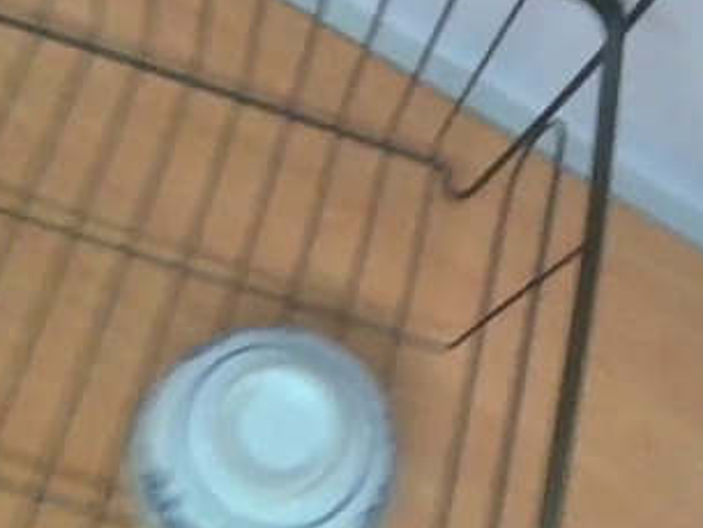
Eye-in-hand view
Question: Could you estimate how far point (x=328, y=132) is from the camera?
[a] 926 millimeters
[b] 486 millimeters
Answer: [b] 486 millimeters

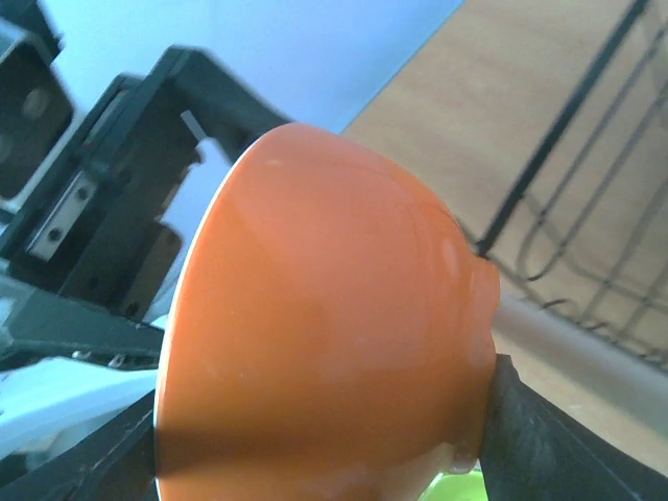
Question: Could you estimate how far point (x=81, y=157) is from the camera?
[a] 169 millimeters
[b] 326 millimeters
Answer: [a] 169 millimeters

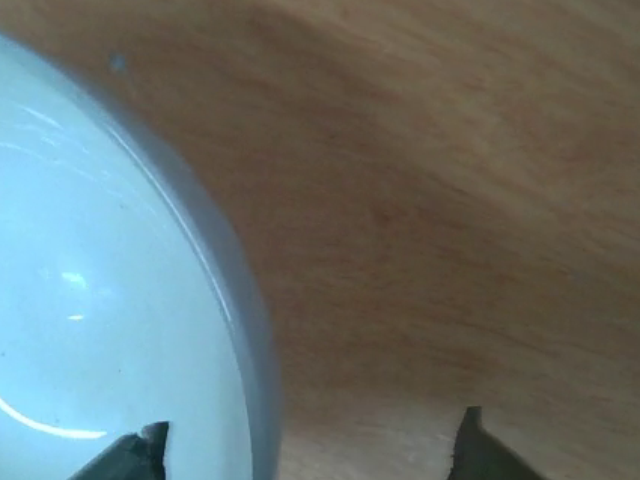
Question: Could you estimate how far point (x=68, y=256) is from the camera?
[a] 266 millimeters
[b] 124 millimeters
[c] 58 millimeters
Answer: [b] 124 millimeters

